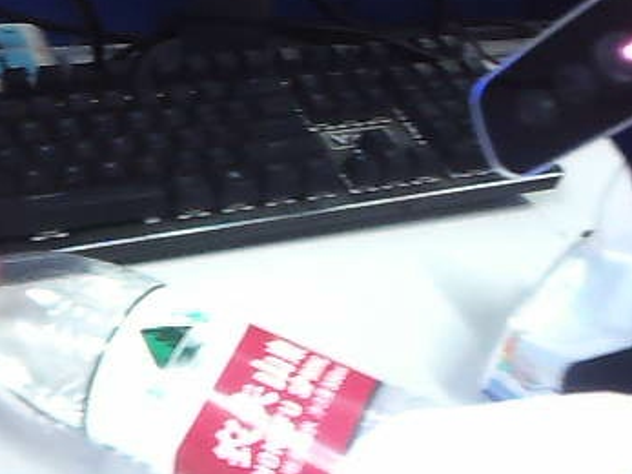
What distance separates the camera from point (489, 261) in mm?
462

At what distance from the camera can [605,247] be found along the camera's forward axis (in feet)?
1.17

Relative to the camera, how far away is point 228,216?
417 millimetres

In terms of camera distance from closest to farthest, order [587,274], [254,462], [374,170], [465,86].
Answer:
[254,462] < [587,274] < [374,170] < [465,86]

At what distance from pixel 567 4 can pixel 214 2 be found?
35.5 centimetres

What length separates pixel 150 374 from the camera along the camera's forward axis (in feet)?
0.93

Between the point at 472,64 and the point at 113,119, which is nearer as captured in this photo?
the point at 113,119

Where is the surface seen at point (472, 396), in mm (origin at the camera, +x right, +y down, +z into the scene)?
(69, 71, 382)

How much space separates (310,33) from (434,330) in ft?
0.75

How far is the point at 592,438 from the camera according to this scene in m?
0.12

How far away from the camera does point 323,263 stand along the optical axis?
437mm

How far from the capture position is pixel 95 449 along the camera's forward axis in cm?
32.1

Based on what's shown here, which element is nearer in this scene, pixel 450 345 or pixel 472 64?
pixel 450 345

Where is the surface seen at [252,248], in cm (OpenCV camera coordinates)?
(-3.4, 0.6, 43.7)

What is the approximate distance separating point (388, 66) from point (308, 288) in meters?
0.18

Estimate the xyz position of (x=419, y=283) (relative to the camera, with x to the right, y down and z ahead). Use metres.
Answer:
(0.053, 0.024, 0.437)

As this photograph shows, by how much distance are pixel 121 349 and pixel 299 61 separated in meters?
0.28

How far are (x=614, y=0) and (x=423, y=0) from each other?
1.676ft

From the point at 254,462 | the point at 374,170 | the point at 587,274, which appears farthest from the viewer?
the point at 374,170

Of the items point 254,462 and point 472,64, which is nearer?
point 254,462

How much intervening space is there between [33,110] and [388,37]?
0.24 metres

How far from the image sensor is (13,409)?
0.33 metres

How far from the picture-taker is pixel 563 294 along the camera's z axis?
1.166ft
